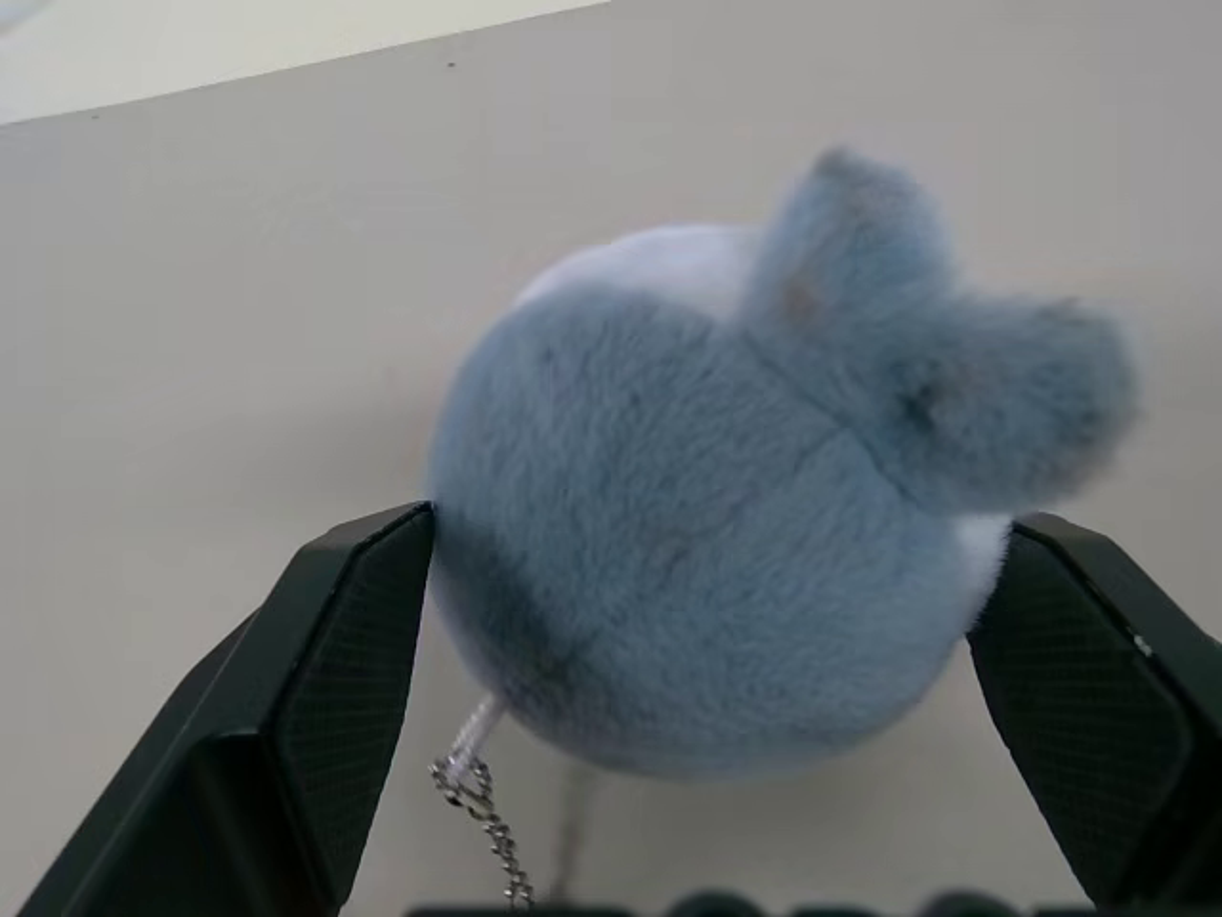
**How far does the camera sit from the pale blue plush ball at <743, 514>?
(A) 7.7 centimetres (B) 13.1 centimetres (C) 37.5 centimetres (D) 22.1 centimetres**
(A) 7.7 centimetres

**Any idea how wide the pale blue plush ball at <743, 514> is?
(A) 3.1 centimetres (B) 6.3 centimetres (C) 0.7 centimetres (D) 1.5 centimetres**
(B) 6.3 centimetres

